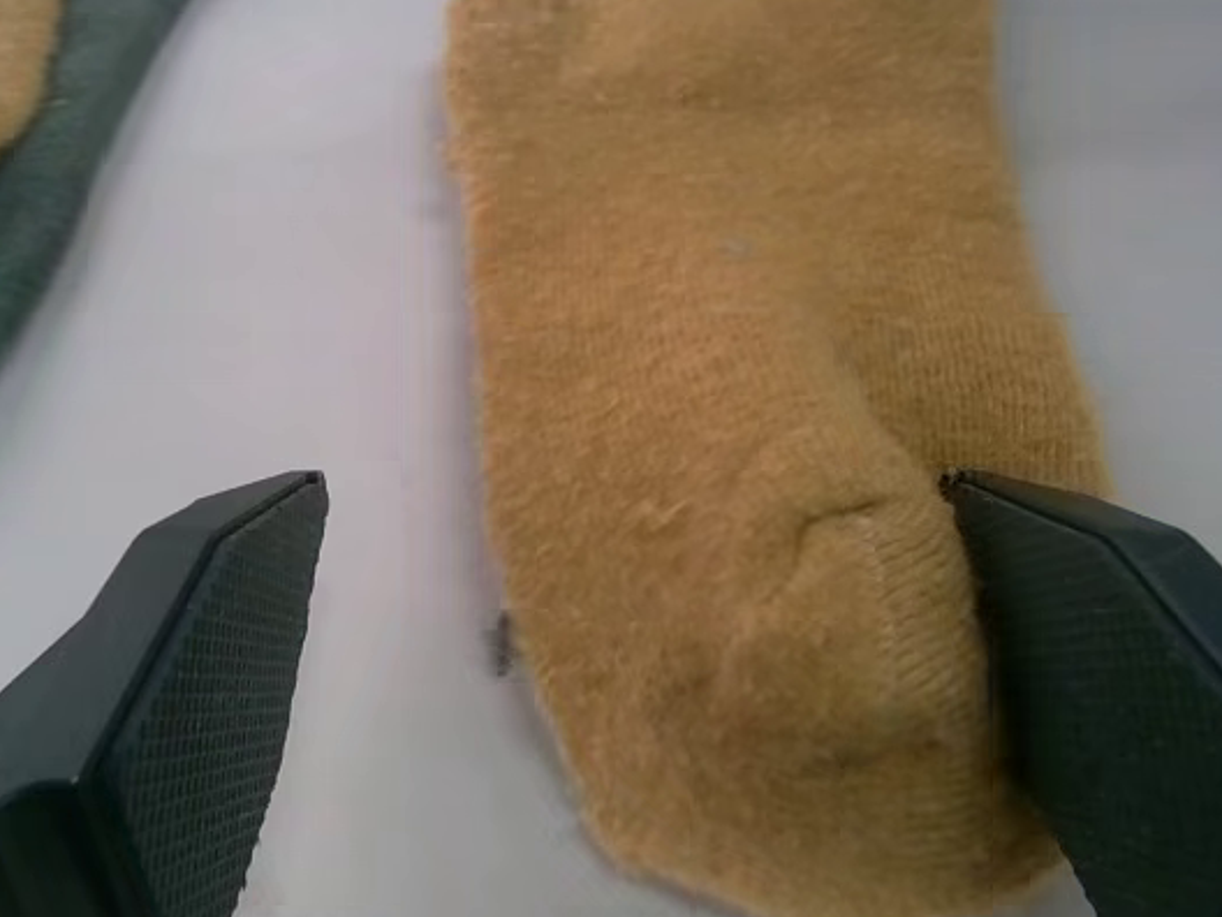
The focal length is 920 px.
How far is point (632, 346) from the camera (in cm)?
11.1
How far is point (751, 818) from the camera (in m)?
0.085
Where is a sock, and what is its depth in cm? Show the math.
Position in the image: (781, 334)
Endpoints: (484, 475), (1067, 347)
Size in pixels = √((1067 - 484)² + (475 - 347)²) = 597 px
Physical size ≈ 7.2 cm
Depth = focal length · physical size / size in pixels = 920 · 7.2 / 597 = 11.1 cm
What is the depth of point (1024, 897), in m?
0.087
